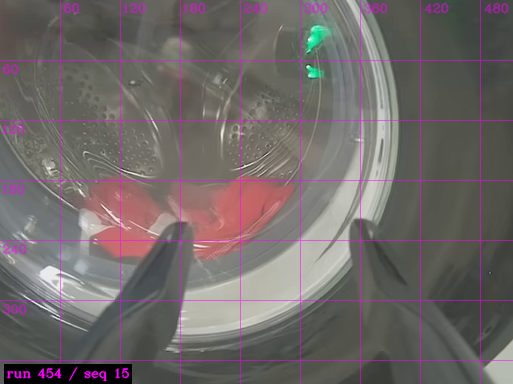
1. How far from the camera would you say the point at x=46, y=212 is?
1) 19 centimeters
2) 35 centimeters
2) 35 centimeters
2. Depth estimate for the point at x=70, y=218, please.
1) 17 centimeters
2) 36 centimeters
2) 36 centimeters
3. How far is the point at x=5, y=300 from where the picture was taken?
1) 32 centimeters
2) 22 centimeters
1) 32 centimeters
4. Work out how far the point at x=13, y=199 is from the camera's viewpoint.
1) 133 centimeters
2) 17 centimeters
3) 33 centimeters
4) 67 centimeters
3) 33 centimeters
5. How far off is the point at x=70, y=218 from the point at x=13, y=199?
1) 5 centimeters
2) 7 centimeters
1) 5 centimeters
